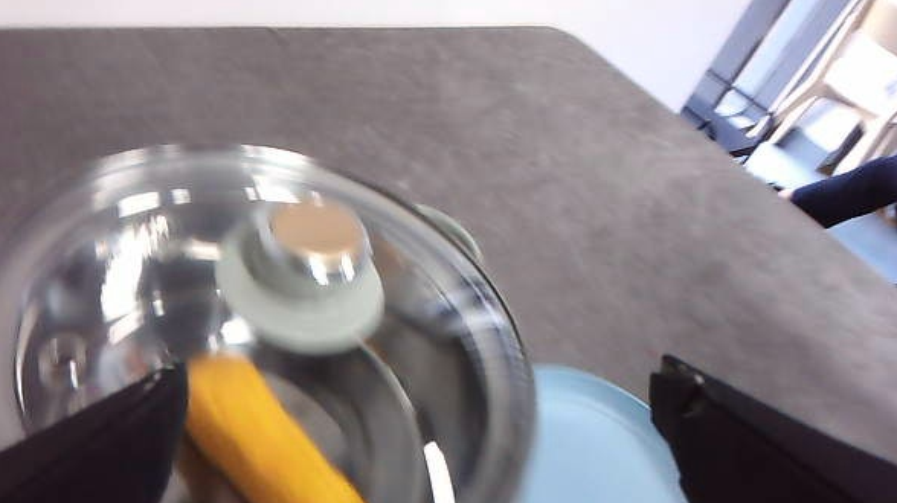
**Question:** Find x, y, z, in m, such that the yellow corn is at the fingertip point plus (x, y, z) along the camera axes x forward, y left, z up.
**Answer:** [0.181, 0.063, -0.072]

**Question:** What is the camera-relative position of the lid, in m, with the axes x forward, y left, z up?
**Answer:** [0.327, 0.148, -0.001]

